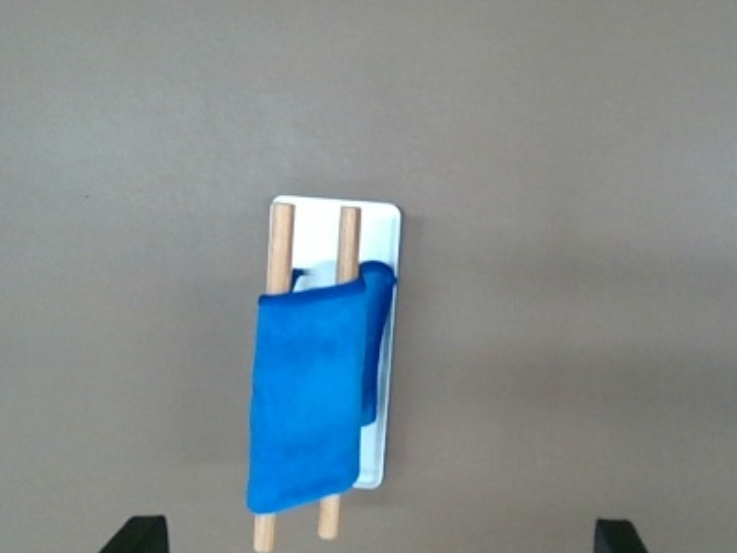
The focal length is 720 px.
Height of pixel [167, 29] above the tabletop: 0.0 centimetres
